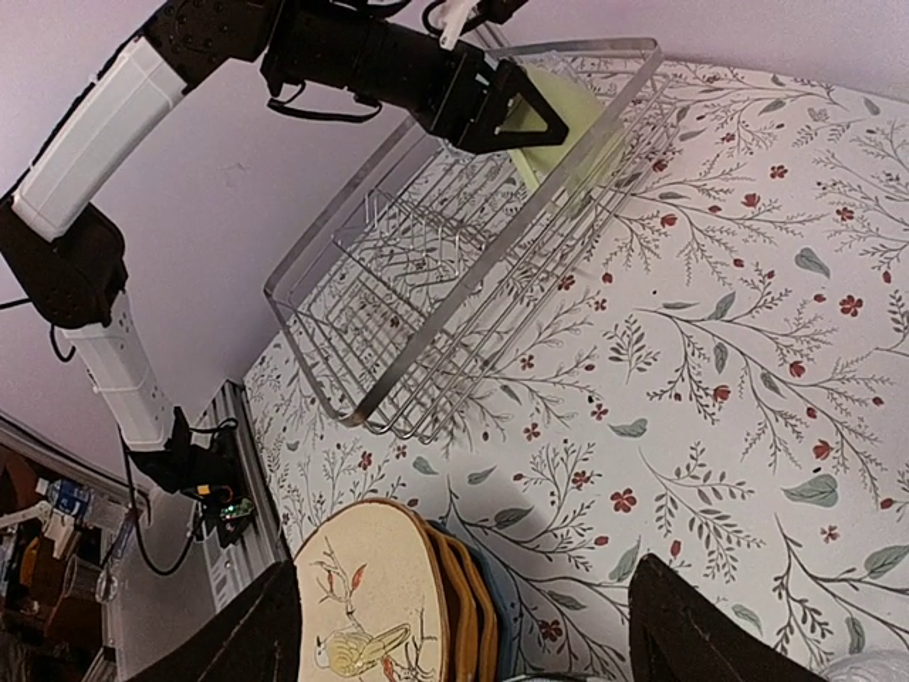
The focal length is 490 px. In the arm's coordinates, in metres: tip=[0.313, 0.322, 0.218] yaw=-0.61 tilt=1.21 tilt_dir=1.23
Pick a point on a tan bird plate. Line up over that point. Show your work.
Tan bird plate: pixel (367, 569)
Where the gripper would land: (674, 616)
Error right in the image ≈ -0.193 m
Error up in the image ≈ 0.054 m
Image right, in the arm's axes = (cos(yaw), sin(yaw)) = (cos(-0.61), sin(-0.61)) = (0.820, -0.573)
Image up, in the arm's axes = (-sin(yaw), cos(yaw)) = (0.573, 0.820)
Move = error right × image right + error up × image up = -0.193 × (0.820, -0.573) + 0.054 × (0.573, 0.820) = (-0.127, 0.155) m
New position = tip + move = (0.313, 0.322) + (-0.127, 0.155) = (0.186, 0.477) m
Length of the move = √((-0.127)² + 0.155²) = 0.200 m
Already lined up (within 0.02 m)? 0.200 ≥ 0.02, so no
